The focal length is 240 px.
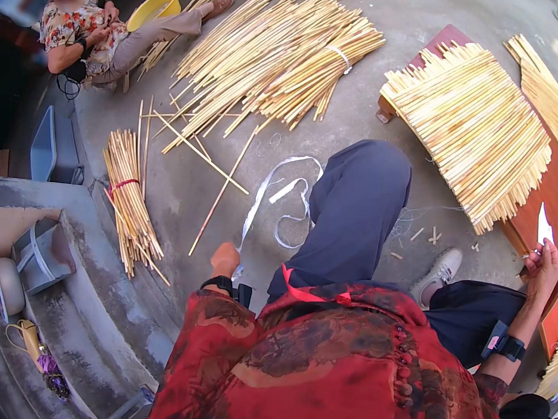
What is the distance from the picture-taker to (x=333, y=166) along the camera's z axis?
39.6 centimetres

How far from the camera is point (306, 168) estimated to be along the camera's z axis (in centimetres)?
74.7

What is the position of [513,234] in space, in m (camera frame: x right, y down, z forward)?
(0.657, 0.069, 0.418)

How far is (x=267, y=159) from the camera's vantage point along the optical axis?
30.87 inches

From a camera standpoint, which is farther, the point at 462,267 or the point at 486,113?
the point at 462,267

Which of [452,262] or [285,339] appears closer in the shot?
[285,339]

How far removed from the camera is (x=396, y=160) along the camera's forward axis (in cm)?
30.9

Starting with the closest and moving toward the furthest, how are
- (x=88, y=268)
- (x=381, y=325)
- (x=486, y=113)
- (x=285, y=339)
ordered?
(x=285, y=339) → (x=381, y=325) → (x=486, y=113) → (x=88, y=268)

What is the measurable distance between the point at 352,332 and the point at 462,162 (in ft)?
1.656

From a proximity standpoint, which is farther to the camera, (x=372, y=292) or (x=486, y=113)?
(x=486, y=113)

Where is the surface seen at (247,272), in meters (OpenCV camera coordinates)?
(-0.110, 0.216, 0.802)

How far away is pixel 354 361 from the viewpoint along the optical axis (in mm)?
180

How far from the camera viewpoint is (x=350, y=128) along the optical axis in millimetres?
729

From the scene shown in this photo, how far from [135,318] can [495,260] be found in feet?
4.492

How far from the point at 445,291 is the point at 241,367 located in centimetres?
54.9

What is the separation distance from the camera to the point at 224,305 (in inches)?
12.95

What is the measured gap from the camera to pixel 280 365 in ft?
0.612

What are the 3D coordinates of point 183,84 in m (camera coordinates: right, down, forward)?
(-0.412, -0.528, 0.850)

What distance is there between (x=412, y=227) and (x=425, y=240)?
2.61 inches

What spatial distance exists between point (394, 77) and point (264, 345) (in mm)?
638

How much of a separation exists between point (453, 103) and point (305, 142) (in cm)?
48.2

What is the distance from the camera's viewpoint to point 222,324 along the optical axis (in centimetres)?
26.7

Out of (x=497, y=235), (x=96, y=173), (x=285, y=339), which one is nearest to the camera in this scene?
(x=285, y=339)
